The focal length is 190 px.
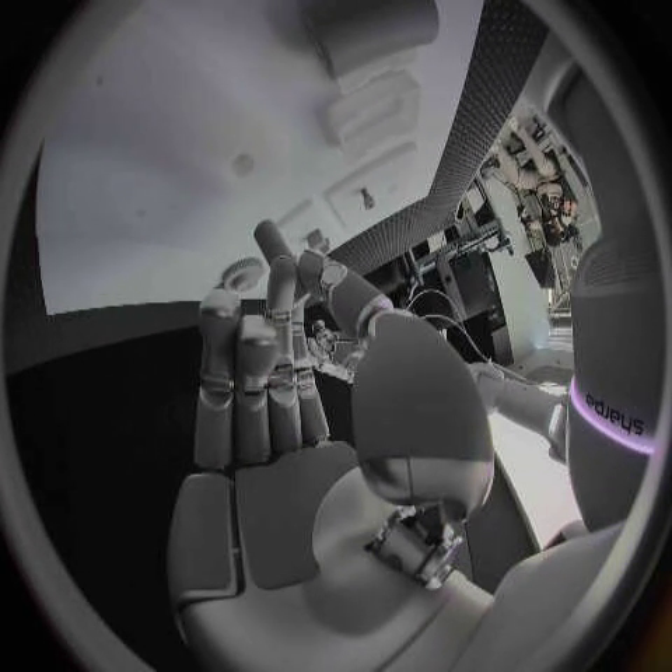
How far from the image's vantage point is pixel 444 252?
0.941 m

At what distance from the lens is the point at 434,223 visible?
459 mm

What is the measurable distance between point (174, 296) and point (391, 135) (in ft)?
0.960

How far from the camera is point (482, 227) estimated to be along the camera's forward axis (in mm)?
798

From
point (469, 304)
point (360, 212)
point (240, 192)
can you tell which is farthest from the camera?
point (469, 304)

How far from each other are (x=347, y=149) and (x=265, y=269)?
0.184 m

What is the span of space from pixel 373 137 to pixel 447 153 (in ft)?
0.489

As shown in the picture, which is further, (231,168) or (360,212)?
(360,212)

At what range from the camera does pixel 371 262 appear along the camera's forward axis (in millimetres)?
581

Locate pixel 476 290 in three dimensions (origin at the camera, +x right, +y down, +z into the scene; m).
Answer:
(0.896, -0.217, 0.942)

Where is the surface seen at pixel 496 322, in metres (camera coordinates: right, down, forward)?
(2.708, -0.157, 2.381)

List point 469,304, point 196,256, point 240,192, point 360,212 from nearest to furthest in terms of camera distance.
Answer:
point 240,192 → point 196,256 → point 360,212 → point 469,304

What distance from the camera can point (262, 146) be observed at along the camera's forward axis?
102 mm

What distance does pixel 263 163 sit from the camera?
0.378 ft

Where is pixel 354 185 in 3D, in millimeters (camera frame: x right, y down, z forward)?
(26, -132, 182)

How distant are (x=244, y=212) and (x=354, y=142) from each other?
112 millimetres

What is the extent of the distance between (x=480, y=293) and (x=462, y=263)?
0.607ft

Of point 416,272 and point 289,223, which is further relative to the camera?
point 416,272

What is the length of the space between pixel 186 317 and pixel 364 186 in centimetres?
33.3

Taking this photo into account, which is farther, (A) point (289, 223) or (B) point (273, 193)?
(A) point (289, 223)

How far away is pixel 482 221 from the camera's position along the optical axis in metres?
1.003

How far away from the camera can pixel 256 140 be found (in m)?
0.096

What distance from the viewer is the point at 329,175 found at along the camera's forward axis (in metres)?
0.161
